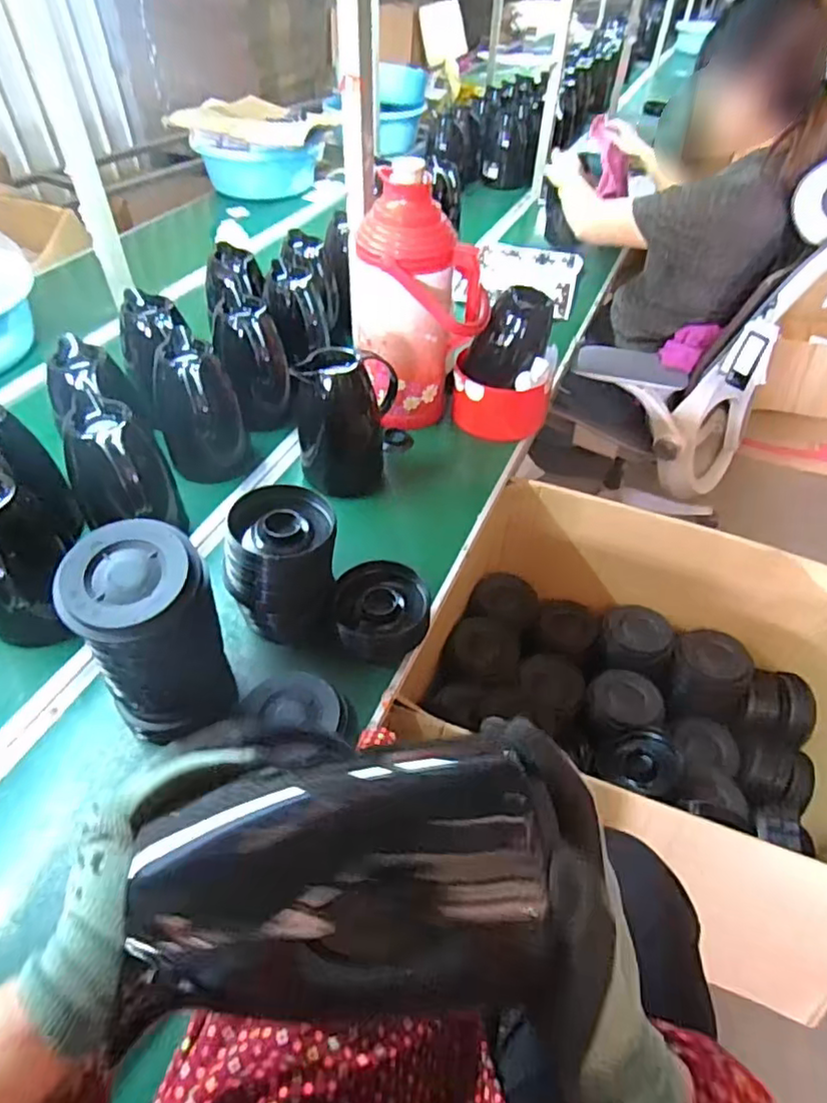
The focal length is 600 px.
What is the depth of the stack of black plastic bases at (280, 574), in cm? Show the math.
Endpoints: (282, 484), (282, 645)
Physical size ≈ 19.8 cm
Size in the image = 645 - 484 = 161 px
Depth = focal length × physical size / size in the image = 600 × 19.8 / 161 = 73.8 cm
